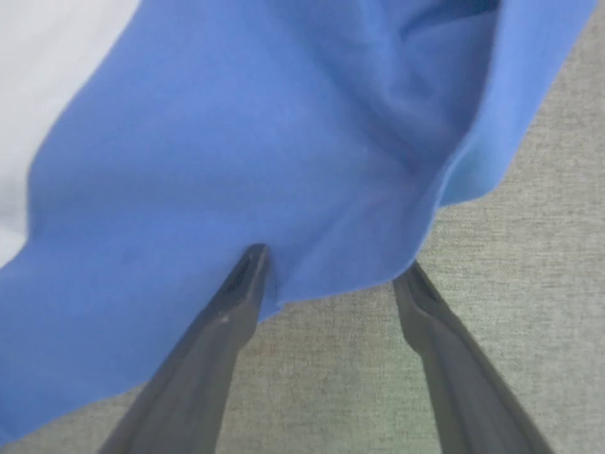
depth to the garment near column 228, row 157: 9.8 cm
3D distance between the point at column 246, row 114 and the garment near column 228, row 157: 1.5 cm
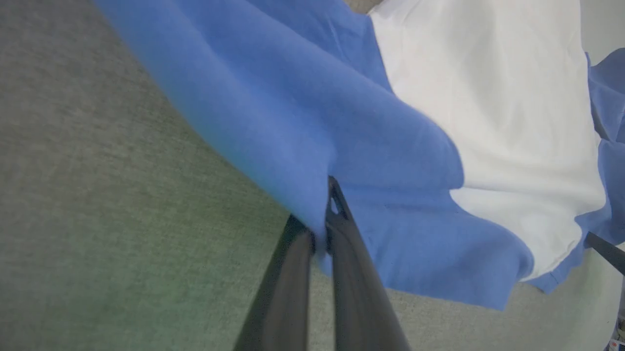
depth to the point at column 72, row 12: 7.7 cm
3D distance between the point at column 105, row 67 and the point at column 107, row 260: 7.0 cm
